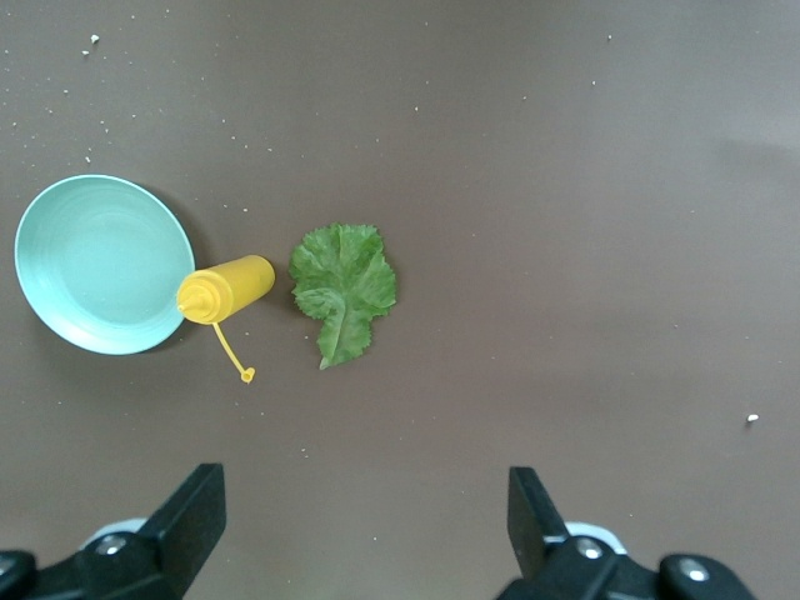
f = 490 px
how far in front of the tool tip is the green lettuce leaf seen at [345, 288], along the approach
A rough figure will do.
About 38 centimetres.
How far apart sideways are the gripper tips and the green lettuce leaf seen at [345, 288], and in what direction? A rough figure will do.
Left by 5 centimetres.
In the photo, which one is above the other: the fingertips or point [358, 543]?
The fingertips.
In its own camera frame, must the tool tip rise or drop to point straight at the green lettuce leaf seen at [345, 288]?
Up.
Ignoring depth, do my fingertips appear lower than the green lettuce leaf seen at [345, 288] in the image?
Yes.
